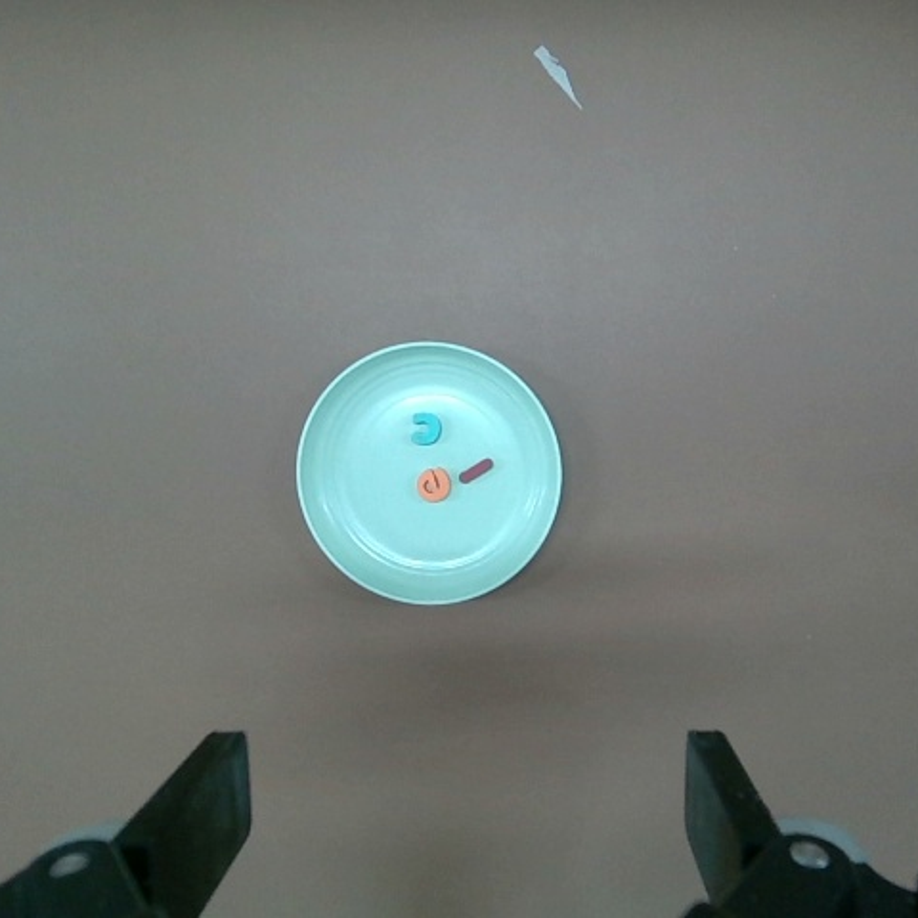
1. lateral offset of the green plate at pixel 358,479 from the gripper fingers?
Left by 0.112 m
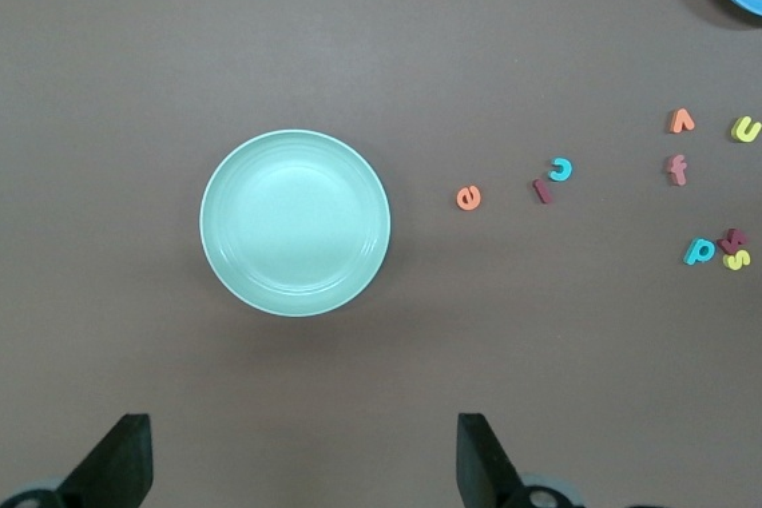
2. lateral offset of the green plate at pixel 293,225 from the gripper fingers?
Left by 0.039 m
